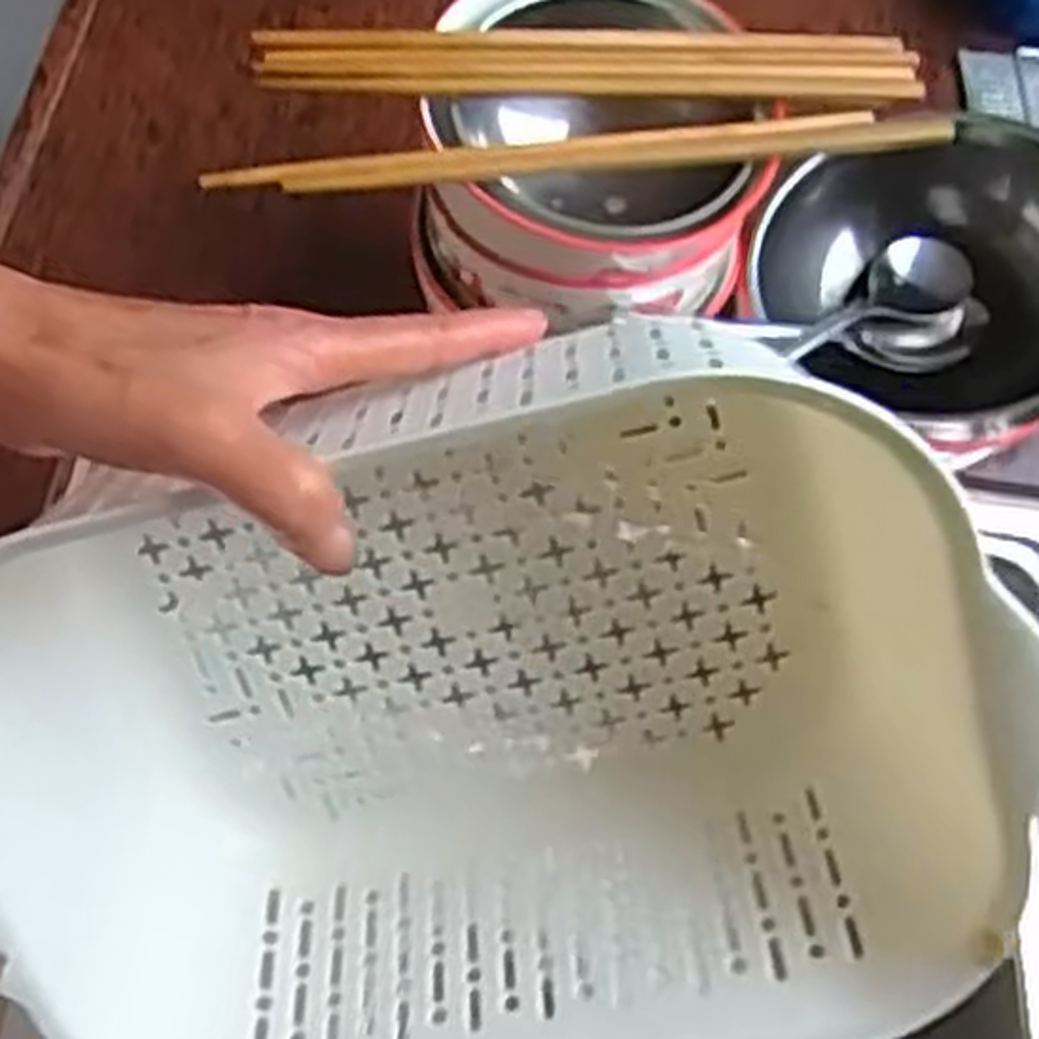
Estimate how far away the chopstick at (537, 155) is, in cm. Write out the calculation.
Endpoints: (197, 183), (869, 122)
Real size ≈ 23.2 cm
Apparent size = √((869 - 197)² + (183 - 122)²) = 675 px
Focal length ≈ 1340 px
Distance = focal length · real size / apparent size = 1340 · 23.2 / 675 = 46.1 cm
